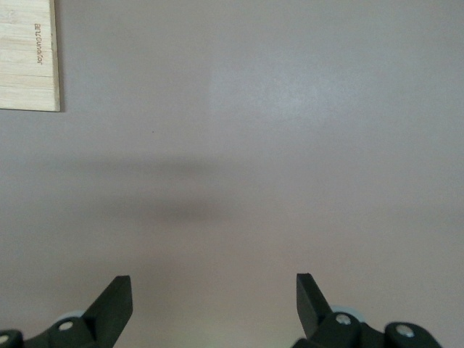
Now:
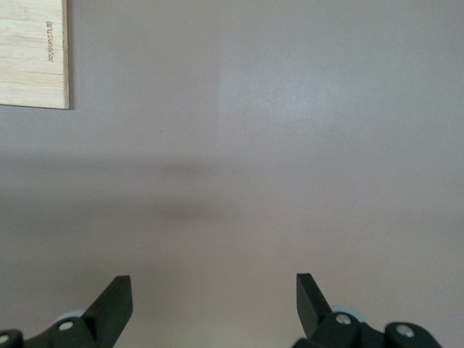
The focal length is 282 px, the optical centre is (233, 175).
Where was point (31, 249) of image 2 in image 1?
[27, 252]
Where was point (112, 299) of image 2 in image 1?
on the gripper
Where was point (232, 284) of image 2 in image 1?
[228, 283]
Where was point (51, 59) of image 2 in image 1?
[40, 62]
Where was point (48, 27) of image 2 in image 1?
[36, 29]
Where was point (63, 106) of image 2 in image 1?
[54, 108]
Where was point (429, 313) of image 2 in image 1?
[426, 308]
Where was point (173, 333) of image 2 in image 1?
[171, 333]
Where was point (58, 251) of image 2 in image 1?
[54, 253]
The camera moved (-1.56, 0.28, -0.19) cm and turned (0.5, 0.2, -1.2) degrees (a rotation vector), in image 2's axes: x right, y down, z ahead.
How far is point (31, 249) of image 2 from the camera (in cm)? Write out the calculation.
Same point in image 1: (27, 252)
Lens distortion: small
With the camera's turn undone = (27, 252) rotated by (-0.5, -0.2, 1.2) degrees = (23, 250)
Disparity in x = 23 − 31 = -8 px, too small to triangulate
Depth by eye ≈ 60.6 cm
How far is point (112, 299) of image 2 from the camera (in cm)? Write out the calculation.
Same point in image 1: it moves with the camera, so can't triangulate
Depth by eye ≈ 12.6 cm
